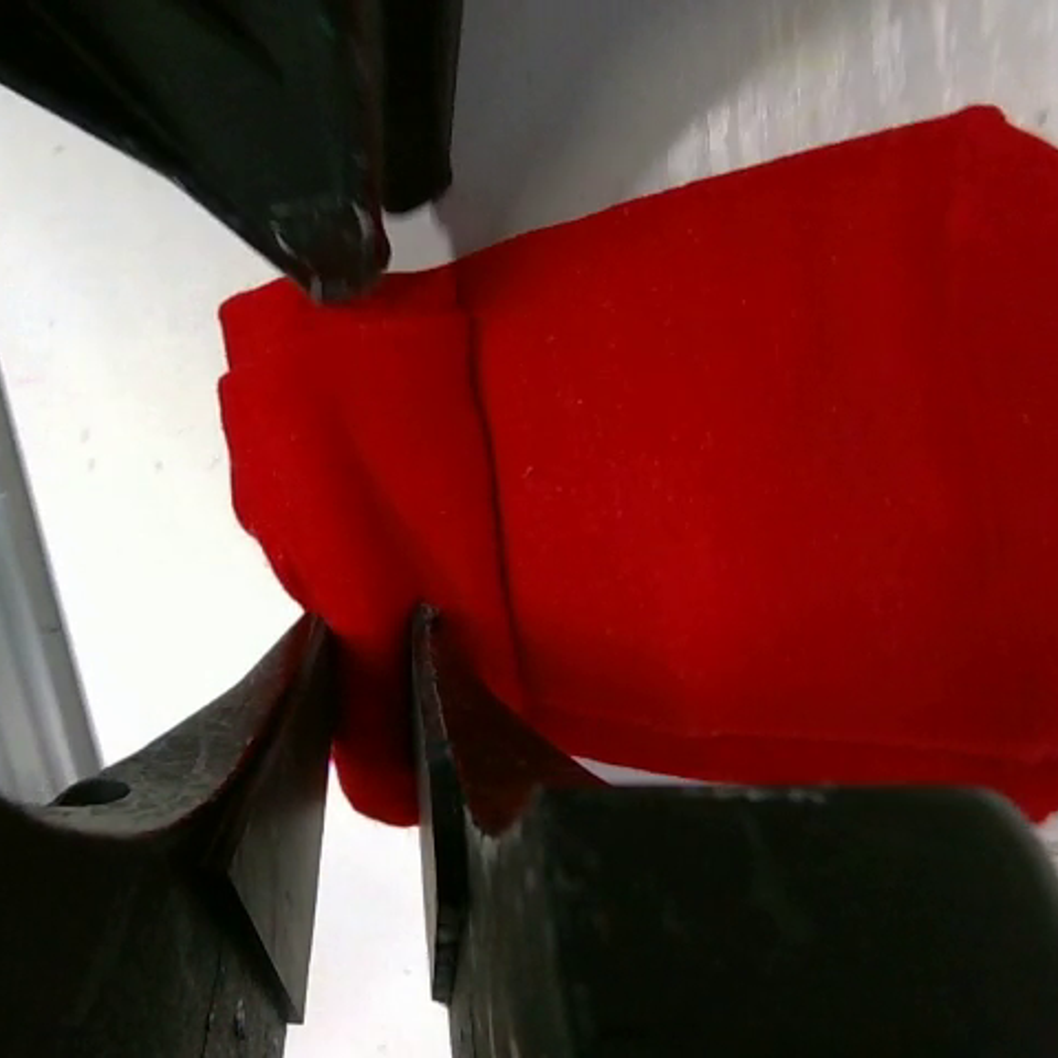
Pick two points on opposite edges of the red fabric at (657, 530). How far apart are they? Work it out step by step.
Real size ≈ 8.9 cm
Opposite edges: (654, 196), (660, 769)
Size in the image = √((660 - 654)² + (769 - 196)²) = 573 px
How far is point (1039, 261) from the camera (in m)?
0.098
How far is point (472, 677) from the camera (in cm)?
11.2
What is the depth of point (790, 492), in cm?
11.8
